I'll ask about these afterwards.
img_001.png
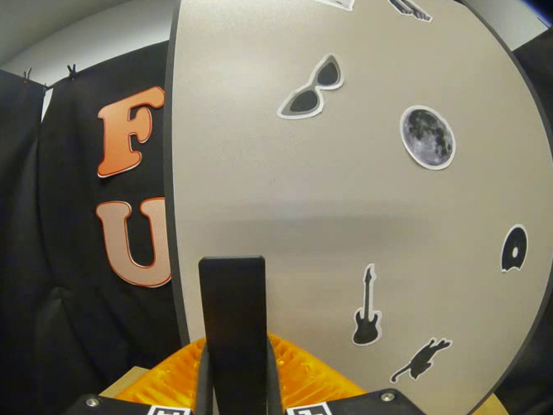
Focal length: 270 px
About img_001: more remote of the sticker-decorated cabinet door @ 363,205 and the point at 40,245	point at 40,245
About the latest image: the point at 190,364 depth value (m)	0.11
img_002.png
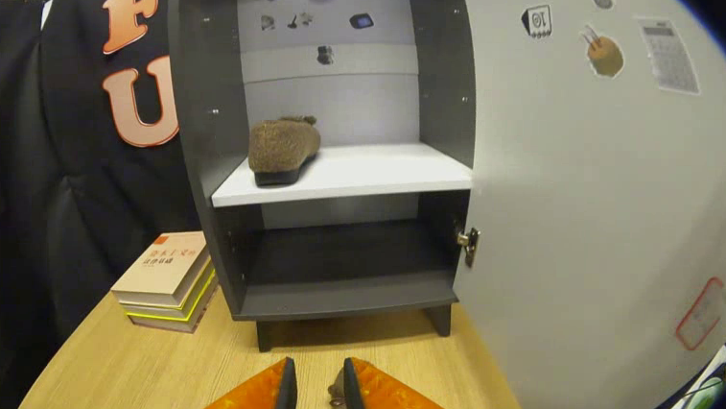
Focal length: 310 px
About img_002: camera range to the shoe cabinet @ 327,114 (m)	0.59
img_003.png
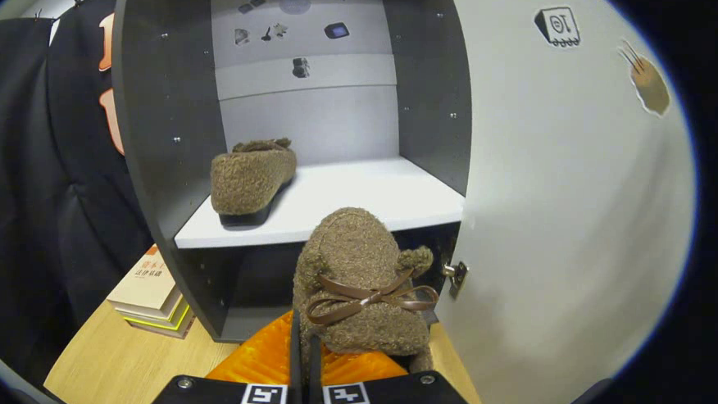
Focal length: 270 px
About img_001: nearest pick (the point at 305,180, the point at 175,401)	point at 175,401
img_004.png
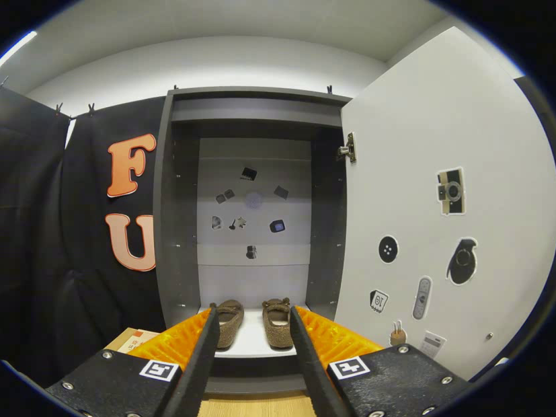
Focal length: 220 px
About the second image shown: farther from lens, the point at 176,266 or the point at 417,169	point at 176,266
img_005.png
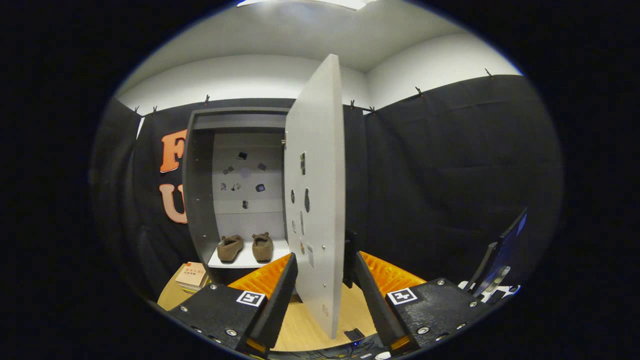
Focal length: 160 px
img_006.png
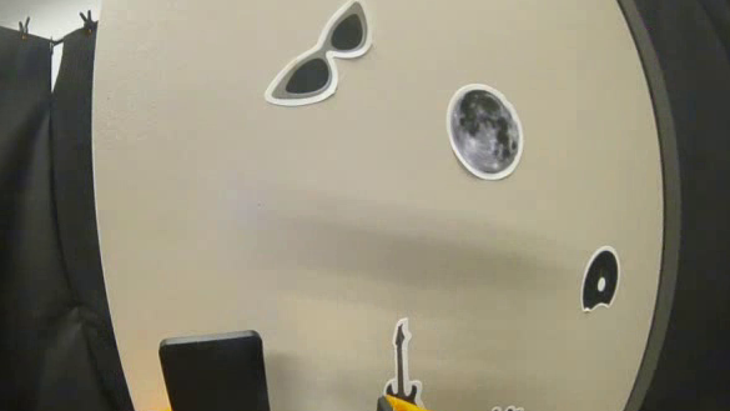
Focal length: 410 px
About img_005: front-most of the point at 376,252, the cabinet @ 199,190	cabinet @ 199,190
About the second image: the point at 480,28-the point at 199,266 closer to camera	point at 480,28
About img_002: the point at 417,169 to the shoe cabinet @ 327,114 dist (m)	0.26
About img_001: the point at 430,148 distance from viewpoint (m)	0.16
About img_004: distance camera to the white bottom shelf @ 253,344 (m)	0.41
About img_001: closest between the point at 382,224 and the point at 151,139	point at 382,224
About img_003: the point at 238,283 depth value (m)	0.40
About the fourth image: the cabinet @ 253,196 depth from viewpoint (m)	0.66
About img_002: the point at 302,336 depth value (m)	0.48
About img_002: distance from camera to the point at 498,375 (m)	0.37
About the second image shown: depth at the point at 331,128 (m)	0.60
